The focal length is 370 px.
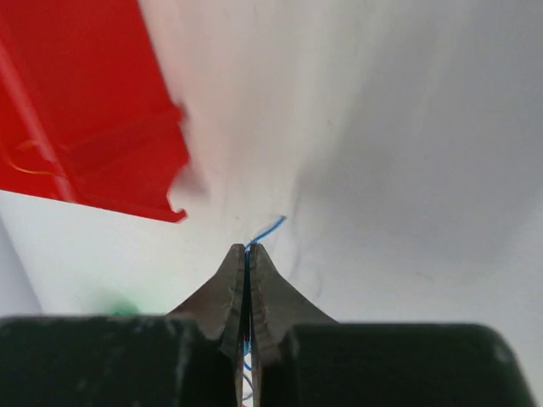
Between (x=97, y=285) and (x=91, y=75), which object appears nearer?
(x=91, y=75)

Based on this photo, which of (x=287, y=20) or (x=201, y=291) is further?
(x=287, y=20)

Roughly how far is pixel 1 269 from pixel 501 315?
735mm

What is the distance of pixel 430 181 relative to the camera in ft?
0.503

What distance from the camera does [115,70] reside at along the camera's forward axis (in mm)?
178

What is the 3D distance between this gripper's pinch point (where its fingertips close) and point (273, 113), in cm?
6.9

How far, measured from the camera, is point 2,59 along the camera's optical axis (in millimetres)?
138

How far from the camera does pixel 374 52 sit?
141 mm

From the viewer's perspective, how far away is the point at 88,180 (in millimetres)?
166

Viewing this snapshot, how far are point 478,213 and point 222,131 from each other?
130 mm

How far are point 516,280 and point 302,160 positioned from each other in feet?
0.341

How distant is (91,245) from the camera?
1.273 feet

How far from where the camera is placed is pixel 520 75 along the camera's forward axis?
0.397ft

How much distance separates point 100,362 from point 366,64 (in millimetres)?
143

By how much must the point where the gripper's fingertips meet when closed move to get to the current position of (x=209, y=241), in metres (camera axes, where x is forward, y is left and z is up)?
(0.112, 0.035, -0.009)

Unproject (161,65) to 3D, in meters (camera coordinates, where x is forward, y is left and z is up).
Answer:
(0.204, 0.063, 0.078)

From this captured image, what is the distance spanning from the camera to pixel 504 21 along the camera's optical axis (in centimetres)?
11.7

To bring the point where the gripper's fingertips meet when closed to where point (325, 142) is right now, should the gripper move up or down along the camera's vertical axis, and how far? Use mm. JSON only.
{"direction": "up", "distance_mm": 46}

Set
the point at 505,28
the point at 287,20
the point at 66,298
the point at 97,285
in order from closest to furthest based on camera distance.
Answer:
the point at 505,28
the point at 287,20
the point at 97,285
the point at 66,298

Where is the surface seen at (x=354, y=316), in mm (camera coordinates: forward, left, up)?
(216, -47, -66)

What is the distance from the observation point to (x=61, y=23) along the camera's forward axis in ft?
0.504

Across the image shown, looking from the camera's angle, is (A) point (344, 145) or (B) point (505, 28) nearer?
(B) point (505, 28)

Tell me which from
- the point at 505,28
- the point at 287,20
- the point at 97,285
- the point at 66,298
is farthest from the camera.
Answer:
the point at 66,298

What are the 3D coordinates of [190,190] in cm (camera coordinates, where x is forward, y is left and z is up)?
(24.6, 5.6, 0.9)

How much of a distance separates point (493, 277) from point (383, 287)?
5.1cm

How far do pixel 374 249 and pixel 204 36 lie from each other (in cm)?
13.5

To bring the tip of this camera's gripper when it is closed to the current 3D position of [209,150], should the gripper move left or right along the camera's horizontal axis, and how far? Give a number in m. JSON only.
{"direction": "left", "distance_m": 0.027}
